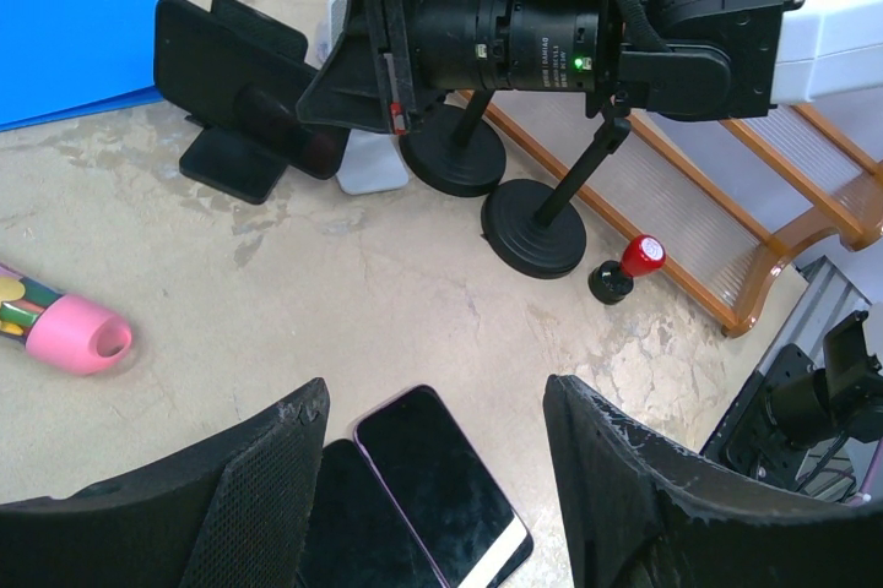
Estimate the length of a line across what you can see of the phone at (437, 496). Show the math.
True span ≈ 6.9 cm
Edges: (404, 518), (485, 467)
Apparent span = √((485 - 404)² + (518 - 467)²) = 96 px
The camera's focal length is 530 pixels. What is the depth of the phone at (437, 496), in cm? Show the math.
Depth = focal length × true span / apparent span = 530 × 6.9 / 96 = 38.1 cm
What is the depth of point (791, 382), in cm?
51.0
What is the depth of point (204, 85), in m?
0.372
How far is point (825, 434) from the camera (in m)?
0.478
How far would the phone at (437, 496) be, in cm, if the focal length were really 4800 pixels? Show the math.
Depth = focal length × true span / apparent span = 4800 × 6.9 / 96 = 345.0 cm
